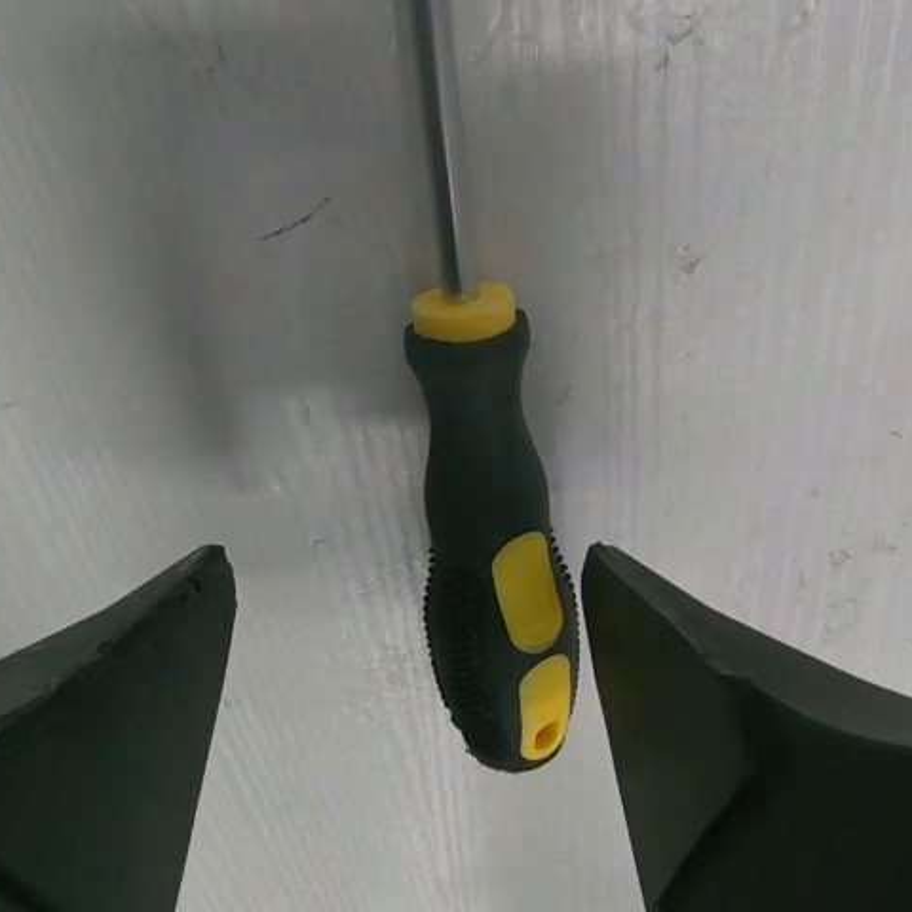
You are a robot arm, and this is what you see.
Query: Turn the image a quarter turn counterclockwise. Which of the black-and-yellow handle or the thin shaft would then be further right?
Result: The black-and-yellow handle.
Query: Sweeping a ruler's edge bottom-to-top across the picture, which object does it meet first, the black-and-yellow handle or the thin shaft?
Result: The black-and-yellow handle.
